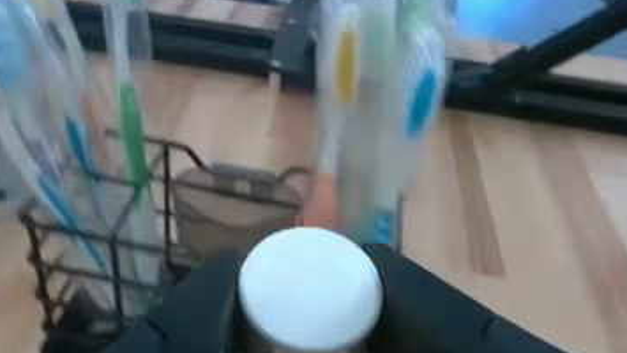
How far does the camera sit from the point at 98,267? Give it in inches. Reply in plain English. Roughly 8.9 in.
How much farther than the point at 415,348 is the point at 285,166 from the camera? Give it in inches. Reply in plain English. I'd say 14.2 in.
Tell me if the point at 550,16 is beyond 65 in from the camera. Yes.
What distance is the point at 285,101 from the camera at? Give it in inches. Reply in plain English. Its depth is about 20.4 in.
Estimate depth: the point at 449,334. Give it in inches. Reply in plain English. I'd say 2.9 in.
